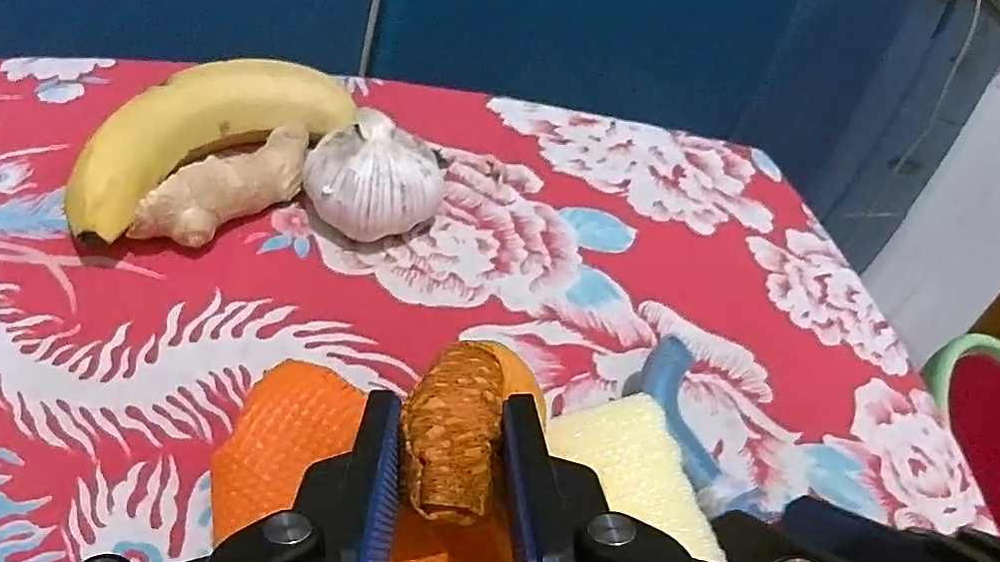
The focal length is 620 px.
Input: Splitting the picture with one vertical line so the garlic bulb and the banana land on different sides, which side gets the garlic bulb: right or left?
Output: Right
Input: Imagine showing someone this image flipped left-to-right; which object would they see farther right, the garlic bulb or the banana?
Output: The banana
